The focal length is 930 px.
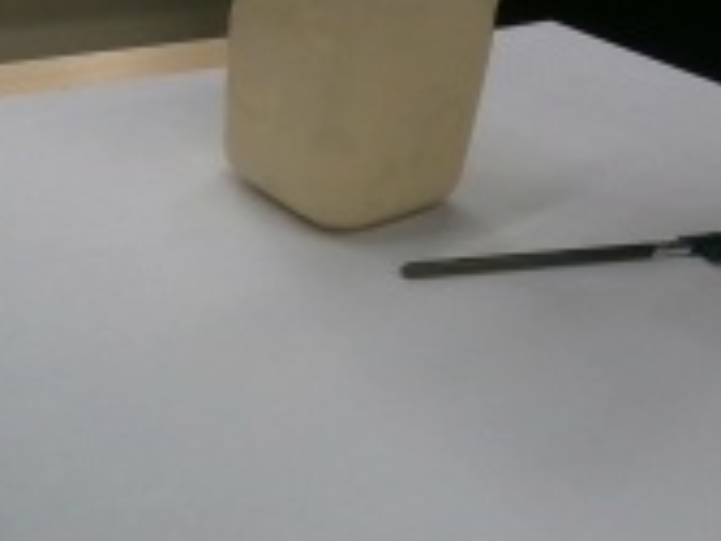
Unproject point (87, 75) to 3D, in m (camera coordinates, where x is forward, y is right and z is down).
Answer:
(0.542, -0.158, -0.112)

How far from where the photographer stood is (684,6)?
3.522 feet

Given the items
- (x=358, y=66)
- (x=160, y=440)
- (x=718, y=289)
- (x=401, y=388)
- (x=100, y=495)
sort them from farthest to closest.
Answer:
(x=718, y=289) > (x=358, y=66) > (x=401, y=388) > (x=160, y=440) > (x=100, y=495)

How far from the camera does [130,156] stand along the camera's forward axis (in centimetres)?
40.6

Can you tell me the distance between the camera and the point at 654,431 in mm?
286

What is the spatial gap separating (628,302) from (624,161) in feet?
0.50

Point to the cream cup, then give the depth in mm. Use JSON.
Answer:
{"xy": [358, 57], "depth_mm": 330}

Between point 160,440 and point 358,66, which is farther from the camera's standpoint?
point 358,66

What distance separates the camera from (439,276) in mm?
351

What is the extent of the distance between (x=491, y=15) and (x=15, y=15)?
1393mm

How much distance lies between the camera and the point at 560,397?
0.29 m

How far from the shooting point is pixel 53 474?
0.23 meters

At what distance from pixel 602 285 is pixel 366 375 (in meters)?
0.12

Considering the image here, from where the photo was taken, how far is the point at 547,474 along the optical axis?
26.1 cm

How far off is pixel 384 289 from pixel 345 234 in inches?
1.66

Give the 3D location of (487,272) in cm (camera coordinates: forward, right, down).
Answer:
(35.9, 4.8, 0.1)

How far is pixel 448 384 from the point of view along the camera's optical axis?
292 millimetres

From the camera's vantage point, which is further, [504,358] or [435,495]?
[504,358]
